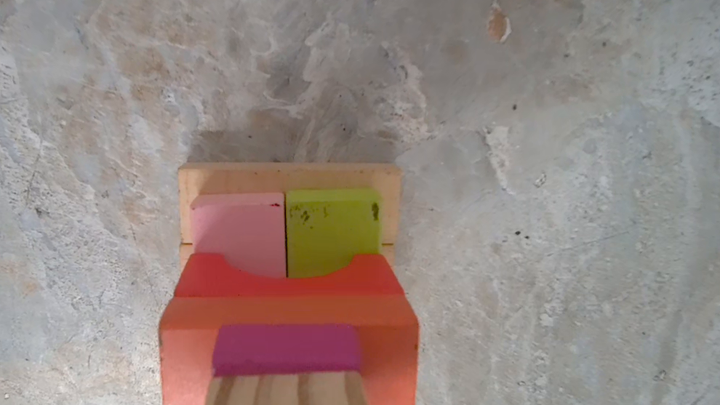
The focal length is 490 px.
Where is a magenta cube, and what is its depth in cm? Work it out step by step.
Pixel: (286, 347)
Edge pixels: (214, 351), (360, 346)
Size in pixels = sqrt((360 - 214)^2 + (351 - 346)^2) = 146 px
Physical size ≈ 3.2 cm
Distance from the camera = focal length * physical size / size in pixels = 490 * 3.2 / 146 = 10.7 cm
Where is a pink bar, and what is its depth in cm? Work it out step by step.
Pixel: (236, 234)
Edge pixels: (192, 237), (284, 234)
Size in pixels = sqrt((284 - 192)^2 + (237 - 234)^2) = 92 px
Physical size ≈ 2.9 cm
Distance from the camera = focal length * physical size / size in pixels = 490 * 2.9 / 92 = 15.4 cm
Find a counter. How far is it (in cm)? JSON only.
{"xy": [673, 125], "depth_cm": 17.5}
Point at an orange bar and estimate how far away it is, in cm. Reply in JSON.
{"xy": [189, 373], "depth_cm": 11.3}
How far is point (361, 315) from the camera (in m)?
0.11
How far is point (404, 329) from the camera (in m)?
0.11
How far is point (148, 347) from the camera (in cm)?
19.5
